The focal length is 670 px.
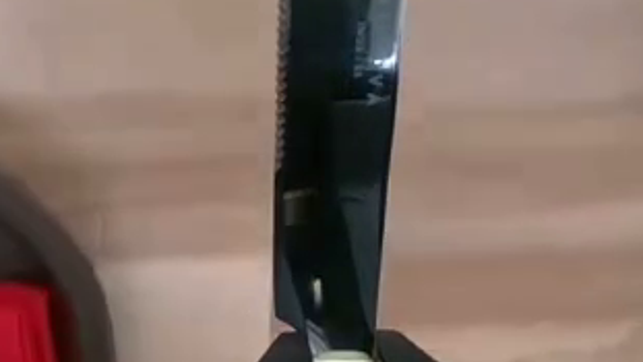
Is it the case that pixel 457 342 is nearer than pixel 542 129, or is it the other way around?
pixel 542 129

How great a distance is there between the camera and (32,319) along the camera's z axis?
192mm

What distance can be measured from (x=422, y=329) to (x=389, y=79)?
0.551ft

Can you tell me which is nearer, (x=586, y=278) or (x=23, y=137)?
(x=23, y=137)

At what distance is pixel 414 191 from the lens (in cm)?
21.8

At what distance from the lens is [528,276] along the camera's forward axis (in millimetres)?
240

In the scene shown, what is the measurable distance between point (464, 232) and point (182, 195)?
0.094 meters

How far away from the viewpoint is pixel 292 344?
0.316ft

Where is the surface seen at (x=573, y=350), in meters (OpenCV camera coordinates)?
(0.096, 0.065, 0.258)

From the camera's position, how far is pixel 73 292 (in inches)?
7.29

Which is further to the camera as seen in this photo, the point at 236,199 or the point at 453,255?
the point at 453,255

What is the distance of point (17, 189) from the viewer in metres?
0.193

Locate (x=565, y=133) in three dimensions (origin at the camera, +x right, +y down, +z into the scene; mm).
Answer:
(76, -14, 220)

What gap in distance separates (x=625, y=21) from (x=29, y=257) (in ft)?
0.618

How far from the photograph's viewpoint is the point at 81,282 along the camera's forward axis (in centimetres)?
18.6

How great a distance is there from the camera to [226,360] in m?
0.231

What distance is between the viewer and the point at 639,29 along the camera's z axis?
8.30 inches

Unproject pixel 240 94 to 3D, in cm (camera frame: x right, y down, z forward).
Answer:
(-2.4, -2.5, 19.5)

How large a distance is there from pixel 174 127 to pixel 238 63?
0.026m

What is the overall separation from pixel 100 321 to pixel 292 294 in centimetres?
11.7

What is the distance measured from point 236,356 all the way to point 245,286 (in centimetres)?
2.9

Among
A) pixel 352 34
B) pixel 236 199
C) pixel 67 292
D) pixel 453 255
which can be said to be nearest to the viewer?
pixel 352 34

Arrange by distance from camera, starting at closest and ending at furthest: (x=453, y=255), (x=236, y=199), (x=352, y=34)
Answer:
1. (x=352, y=34)
2. (x=236, y=199)
3. (x=453, y=255)
